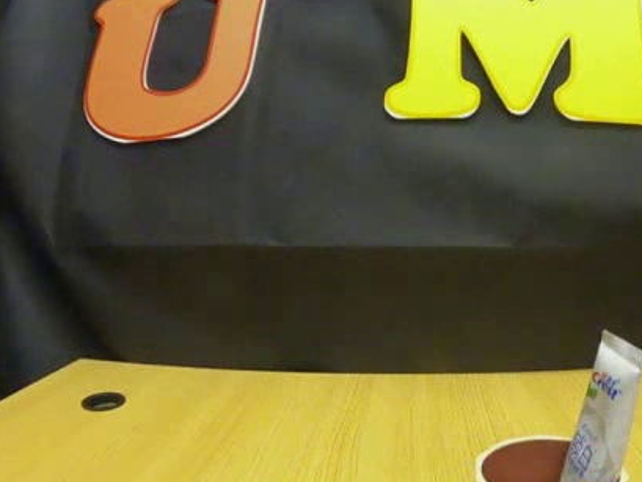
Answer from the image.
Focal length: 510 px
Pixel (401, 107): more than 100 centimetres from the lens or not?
No.
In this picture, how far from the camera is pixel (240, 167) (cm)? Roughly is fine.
About 56 centimetres.
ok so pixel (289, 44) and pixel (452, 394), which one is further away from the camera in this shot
Pixel (289, 44).
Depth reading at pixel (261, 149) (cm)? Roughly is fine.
About 56 centimetres.
